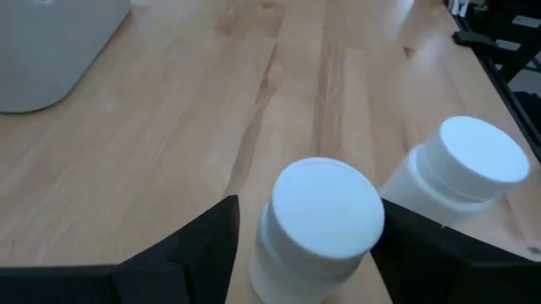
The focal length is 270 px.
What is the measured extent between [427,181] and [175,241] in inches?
4.09

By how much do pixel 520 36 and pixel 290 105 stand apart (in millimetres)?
517

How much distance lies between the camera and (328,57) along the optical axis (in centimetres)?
27.2

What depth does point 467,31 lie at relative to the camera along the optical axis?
0.36m

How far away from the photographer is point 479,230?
170 millimetres

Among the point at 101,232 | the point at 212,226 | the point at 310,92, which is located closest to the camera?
the point at 212,226

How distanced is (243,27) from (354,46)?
0.395 ft

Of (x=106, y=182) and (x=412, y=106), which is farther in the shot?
(x=412, y=106)

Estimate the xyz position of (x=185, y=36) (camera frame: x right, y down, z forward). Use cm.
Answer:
(-8.4, -11.4, 26.2)

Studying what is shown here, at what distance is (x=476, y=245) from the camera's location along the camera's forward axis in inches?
2.48

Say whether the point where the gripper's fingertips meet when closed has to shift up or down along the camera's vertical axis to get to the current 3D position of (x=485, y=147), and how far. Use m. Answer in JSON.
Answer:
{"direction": "up", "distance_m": 0.022}

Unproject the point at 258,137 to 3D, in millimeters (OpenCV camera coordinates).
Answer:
(-10, -13, 194)

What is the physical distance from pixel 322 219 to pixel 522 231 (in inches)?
6.81

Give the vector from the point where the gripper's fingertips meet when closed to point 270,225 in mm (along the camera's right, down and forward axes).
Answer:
(-11, 5, -18)

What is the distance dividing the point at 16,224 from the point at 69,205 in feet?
0.08

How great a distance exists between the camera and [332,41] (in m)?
0.29

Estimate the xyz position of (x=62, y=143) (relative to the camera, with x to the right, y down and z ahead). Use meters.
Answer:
(-0.131, -0.007, 0.169)

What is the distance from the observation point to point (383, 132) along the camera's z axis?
0.21m

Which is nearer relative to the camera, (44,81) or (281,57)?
(44,81)

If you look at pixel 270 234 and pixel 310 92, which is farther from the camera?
pixel 310 92

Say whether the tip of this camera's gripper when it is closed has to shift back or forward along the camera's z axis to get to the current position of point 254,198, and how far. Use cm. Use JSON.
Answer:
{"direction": "forward", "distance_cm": 5.4}

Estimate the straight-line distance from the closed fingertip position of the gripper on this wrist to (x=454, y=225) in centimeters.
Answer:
7.5

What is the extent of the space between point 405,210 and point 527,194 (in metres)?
0.18

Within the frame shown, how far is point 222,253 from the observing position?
81mm

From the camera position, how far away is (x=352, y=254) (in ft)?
0.26

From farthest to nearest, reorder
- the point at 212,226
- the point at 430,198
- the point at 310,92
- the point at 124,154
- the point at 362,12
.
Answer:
the point at 362,12, the point at 310,92, the point at 124,154, the point at 430,198, the point at 212,226

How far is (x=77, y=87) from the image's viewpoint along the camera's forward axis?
20.1 cm
